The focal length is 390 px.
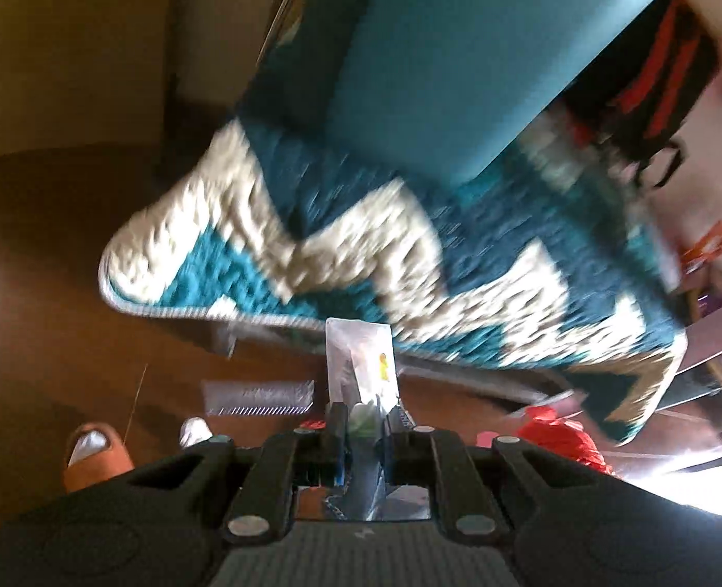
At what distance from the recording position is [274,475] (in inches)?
2.94

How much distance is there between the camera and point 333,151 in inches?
11.88

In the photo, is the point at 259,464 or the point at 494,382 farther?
the point at 494,382

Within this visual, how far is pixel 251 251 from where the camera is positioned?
1.123 ft

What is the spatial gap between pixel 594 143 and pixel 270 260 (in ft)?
1.74

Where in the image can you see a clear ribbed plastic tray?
(258, 397)

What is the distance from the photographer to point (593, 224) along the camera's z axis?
0.39m

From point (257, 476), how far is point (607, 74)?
26.94 inches

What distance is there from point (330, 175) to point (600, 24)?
0.23 m

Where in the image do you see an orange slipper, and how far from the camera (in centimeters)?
(95, 453), 42.0 centimeters

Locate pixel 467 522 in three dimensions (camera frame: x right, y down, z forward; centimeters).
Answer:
(1.9, 3.9, 5.7)

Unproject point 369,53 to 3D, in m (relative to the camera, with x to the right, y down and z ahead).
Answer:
(0.005, -0.163, 0.228)

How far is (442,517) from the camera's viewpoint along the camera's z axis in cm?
5.9

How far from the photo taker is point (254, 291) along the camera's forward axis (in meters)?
0.39

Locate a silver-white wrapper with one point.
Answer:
(359, 360)

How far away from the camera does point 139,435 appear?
1.639 feet

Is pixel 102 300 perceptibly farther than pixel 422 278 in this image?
Yes

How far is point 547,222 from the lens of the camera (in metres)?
0.36

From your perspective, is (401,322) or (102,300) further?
(102,300)

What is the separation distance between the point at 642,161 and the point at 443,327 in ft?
1.76
